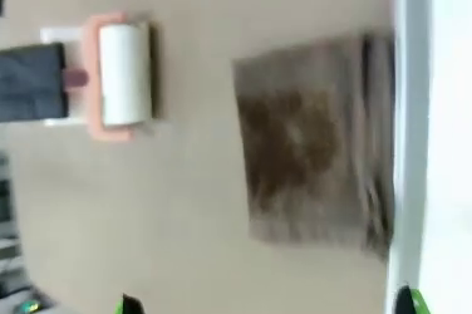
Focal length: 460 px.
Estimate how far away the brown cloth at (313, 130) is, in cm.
37.8
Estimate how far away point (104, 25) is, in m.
0.453
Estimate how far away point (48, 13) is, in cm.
63.8
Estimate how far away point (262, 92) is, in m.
0.385
